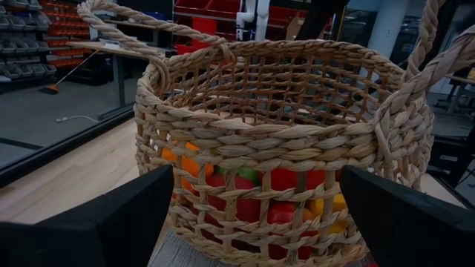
Lining my fingers up with the basket at pixel (x=286, y=148) takes a sideways move of 19 millimeters right.
To be level with the basket at pixel (x=286, y=148), the gripper must still advance 43 millimeters.
